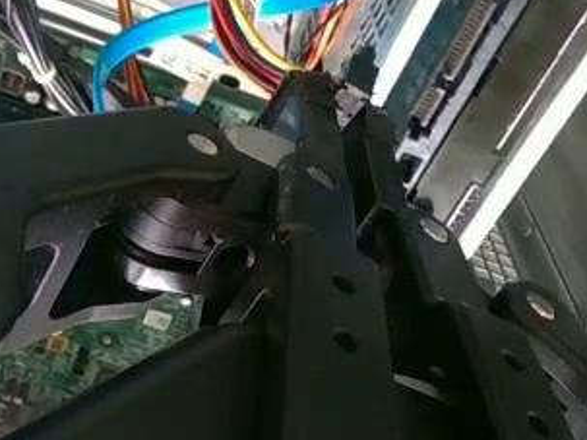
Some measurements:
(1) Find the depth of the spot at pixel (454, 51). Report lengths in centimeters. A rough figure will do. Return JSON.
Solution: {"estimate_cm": 17}
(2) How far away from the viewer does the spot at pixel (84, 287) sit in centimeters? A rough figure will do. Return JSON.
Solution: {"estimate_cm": 11}
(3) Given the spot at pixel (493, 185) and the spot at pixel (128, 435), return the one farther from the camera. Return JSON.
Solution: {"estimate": "spot at pixel (493, 185)"}
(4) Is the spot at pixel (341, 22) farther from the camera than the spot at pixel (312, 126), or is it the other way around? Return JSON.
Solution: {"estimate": "spot at pixel (341, 22)"}
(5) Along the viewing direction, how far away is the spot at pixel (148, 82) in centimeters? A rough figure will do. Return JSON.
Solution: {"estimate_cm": 28}
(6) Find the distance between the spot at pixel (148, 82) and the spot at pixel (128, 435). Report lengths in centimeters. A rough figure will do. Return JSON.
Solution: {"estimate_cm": 23}
